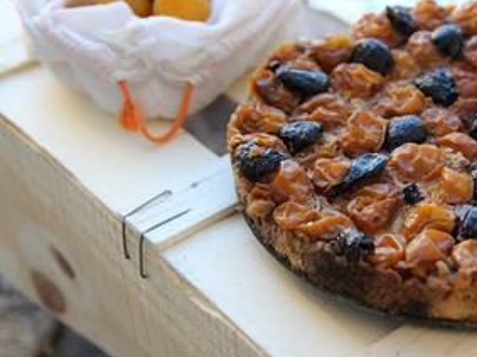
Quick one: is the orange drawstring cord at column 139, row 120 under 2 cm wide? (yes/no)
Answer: no
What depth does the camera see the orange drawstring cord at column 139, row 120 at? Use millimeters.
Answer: Its depth is about 1078 mm.
